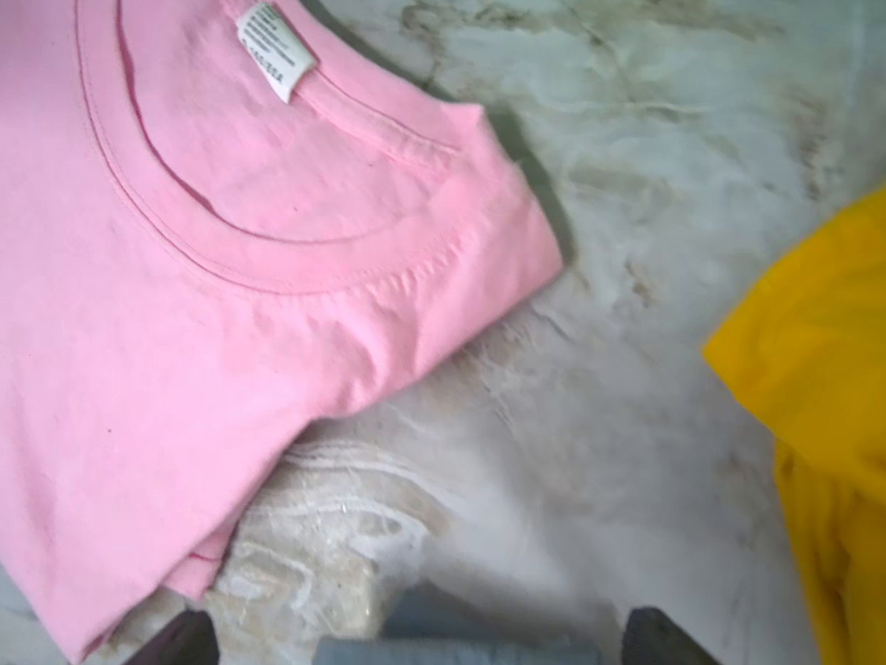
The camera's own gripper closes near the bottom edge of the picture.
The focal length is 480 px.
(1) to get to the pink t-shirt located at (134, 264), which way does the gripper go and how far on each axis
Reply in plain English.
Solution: To get to the pink t-shirt located at (134, 264): 11.1 cm to the left, 3.6 cm up and 11.5 cm forward.
